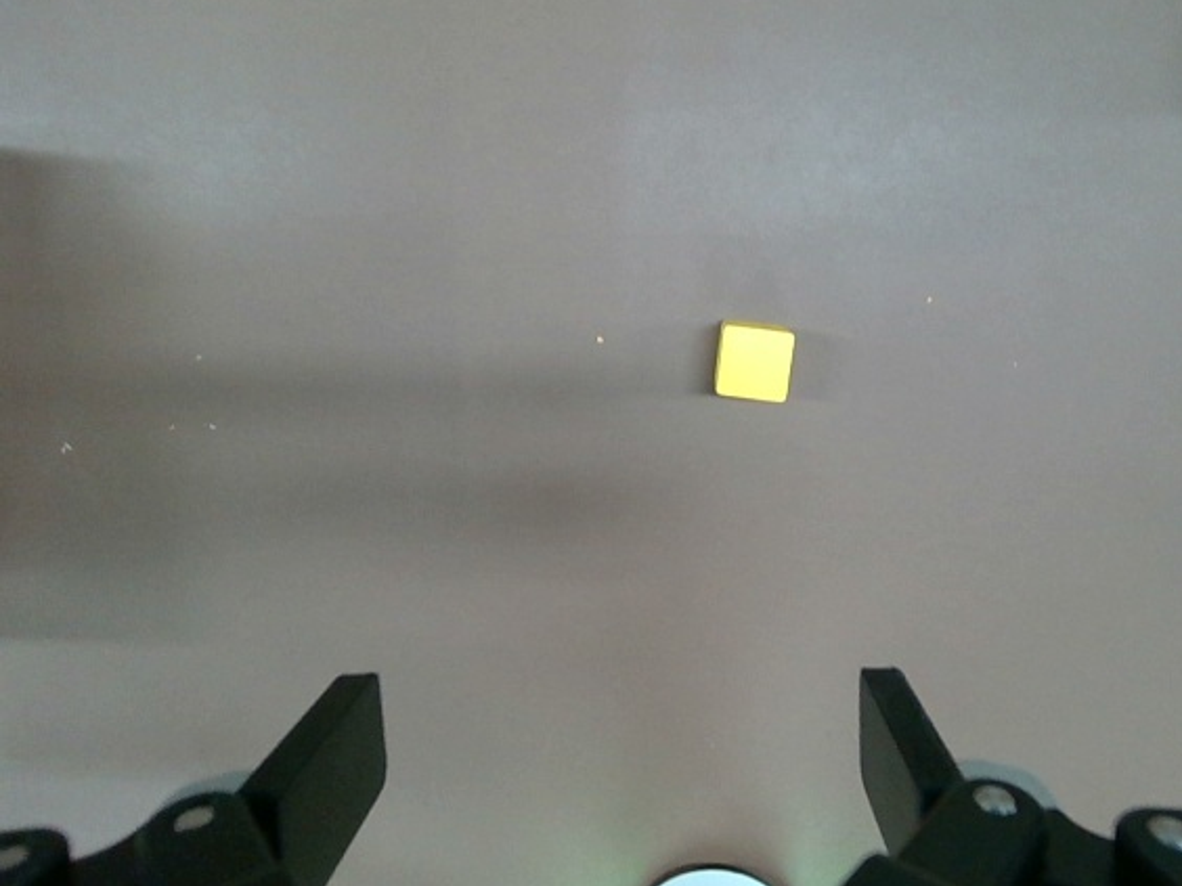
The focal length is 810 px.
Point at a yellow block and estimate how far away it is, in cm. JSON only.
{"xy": [751, 350], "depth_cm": 56.2}
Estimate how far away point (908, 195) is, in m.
0.585
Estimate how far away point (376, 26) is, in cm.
57.7
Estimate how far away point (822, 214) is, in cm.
59.0
